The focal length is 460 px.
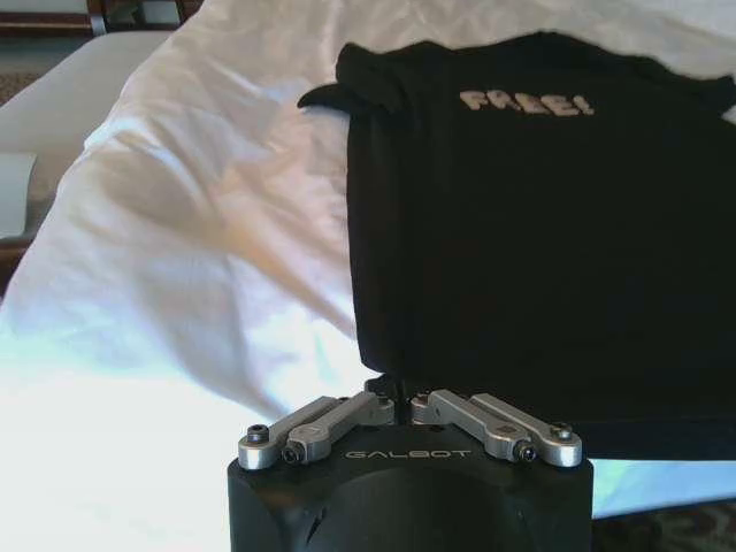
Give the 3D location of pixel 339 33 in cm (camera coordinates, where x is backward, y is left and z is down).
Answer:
(-82.3, 5.4, -45.4)

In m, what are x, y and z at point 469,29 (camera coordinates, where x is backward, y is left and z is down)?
(-0.899, -0.200, -0.506)

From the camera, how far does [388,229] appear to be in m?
0.366

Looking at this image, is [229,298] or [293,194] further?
[293,194]

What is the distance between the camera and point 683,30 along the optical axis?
3.169 ft

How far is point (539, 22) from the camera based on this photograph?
963 mm

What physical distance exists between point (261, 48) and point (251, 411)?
0.674 m

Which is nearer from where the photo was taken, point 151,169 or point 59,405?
point 59,405

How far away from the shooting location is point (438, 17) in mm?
971

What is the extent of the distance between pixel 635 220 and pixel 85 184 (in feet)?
1.493

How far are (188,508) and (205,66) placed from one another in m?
0.528

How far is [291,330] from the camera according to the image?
31.2 cm

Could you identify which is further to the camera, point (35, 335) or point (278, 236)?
point (278, 236)

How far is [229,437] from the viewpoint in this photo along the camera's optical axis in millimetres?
263

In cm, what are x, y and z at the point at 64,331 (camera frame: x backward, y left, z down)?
(-25.4, 17.2, 2.8)

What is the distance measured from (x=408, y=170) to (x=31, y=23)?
3.206 m

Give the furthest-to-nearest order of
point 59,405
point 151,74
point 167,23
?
1. point 167,23
2. point 151,74
3. point 59,405

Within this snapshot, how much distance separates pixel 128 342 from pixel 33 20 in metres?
3.261

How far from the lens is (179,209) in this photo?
377mm

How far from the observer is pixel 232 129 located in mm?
496

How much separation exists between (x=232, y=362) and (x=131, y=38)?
5.300ft

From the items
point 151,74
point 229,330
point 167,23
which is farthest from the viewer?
point 167,23

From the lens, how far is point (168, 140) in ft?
1.412
